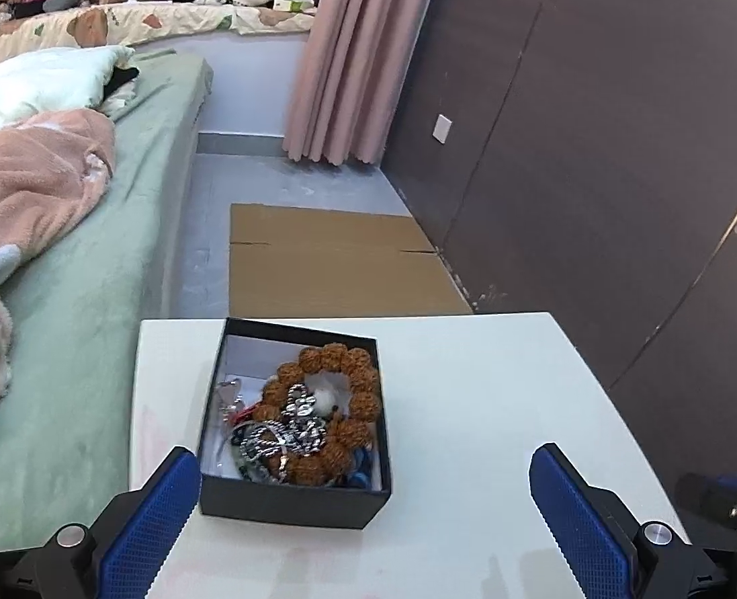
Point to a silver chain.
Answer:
[289,434]

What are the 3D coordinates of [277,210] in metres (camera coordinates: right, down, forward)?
(-0.310, -0.311, 1.381)

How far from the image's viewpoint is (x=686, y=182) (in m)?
0.57

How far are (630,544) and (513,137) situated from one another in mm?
1146

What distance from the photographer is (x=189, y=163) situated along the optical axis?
1052 millimetres

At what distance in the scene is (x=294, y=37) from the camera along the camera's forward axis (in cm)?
139.6

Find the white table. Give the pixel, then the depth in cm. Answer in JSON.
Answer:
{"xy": [464, 414], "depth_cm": 32.9}

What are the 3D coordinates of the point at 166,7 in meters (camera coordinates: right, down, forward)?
(-0.758, -1.144, 1.153)

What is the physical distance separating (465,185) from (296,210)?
57.5cm

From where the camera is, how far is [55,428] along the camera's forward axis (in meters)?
0.22

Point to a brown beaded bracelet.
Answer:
(357, 387)

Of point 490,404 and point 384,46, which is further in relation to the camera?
point 384,46

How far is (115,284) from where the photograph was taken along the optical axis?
344 millimetres

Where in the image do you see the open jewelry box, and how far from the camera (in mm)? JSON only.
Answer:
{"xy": [296, 498], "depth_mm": 196}

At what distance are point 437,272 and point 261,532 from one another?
1165 millimetres

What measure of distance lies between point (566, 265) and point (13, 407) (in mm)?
984

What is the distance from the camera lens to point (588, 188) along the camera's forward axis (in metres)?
0.80

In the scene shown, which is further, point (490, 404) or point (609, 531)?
point (490, 404)

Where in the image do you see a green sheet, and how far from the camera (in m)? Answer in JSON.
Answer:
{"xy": [61, 333], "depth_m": 0.277}

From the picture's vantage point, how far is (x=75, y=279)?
32.8 centimetres

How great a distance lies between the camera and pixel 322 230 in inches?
52.81

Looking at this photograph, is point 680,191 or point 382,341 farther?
point 680,191

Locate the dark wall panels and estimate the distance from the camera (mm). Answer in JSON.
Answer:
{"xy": [632, 138], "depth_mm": 676}
